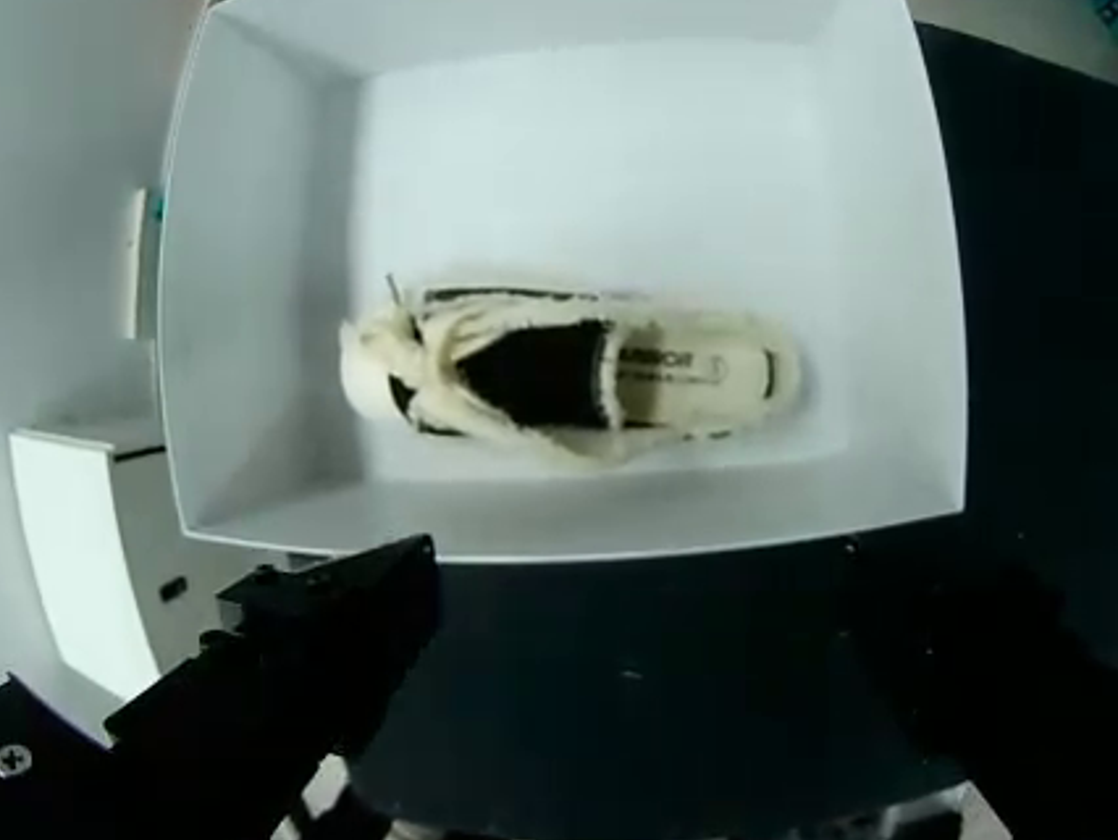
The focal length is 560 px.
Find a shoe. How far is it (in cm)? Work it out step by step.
Position in the image: (586, 379)
Opposite edges: (562, 461), (575, 296)
Span in pixels = √((575 − 562)² + (461 − 296)²) = 166 px
Real span ≈ 8.2 cm
Depth = focal length × real span ÷ span in pixels = 560 × 8.2 ÷ 166 = 27.7 cm
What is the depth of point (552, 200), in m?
0.339
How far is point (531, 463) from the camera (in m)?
0.341
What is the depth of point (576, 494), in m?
0.300
